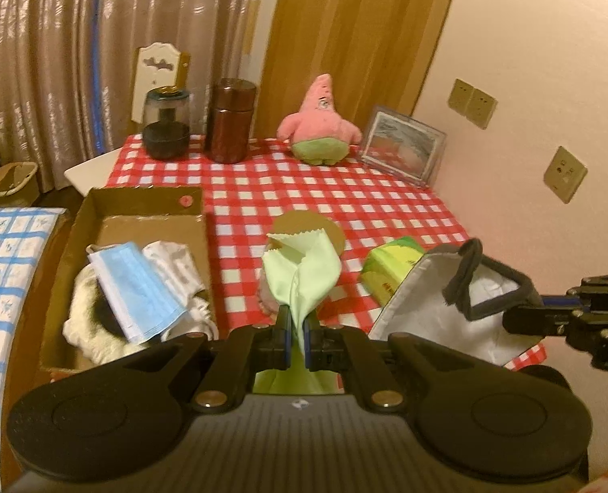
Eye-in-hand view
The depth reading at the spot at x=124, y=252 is 37.0 cm.
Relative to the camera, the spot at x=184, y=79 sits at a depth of 99.6 cm.
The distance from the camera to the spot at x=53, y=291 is 27.9 cm.
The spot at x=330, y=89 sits 74.6 cm from the camera.
